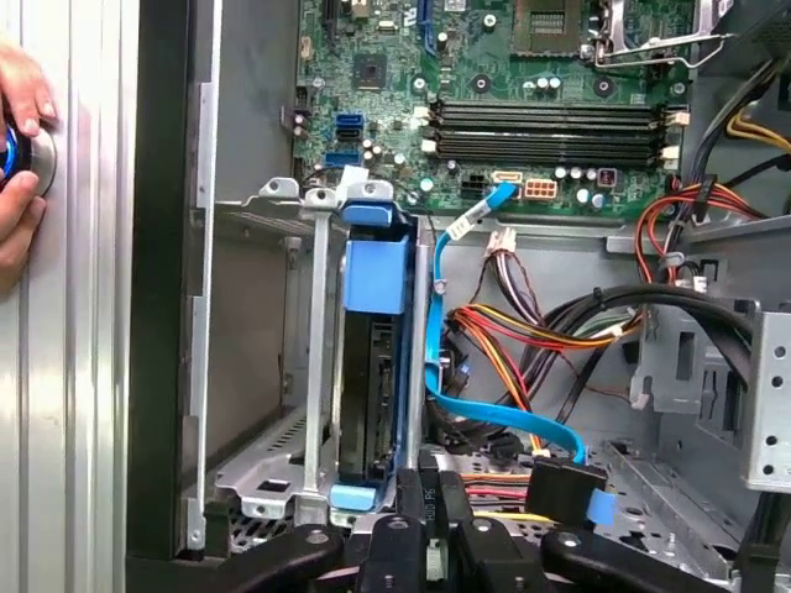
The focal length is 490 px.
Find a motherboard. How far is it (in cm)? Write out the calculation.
Position in the image: (457, 98)
Edge pixels: (293, 110), (685, 110)
Size in the image = 685 − 293 = 392 px
Real size ≈ 24.0 cm
Distance = focal length × real size ÷ size in the image = 490 × 24.0 ÷ 392 = 30.0 cm
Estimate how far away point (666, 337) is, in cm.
26.5
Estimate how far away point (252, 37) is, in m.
0.263
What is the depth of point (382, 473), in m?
0.188
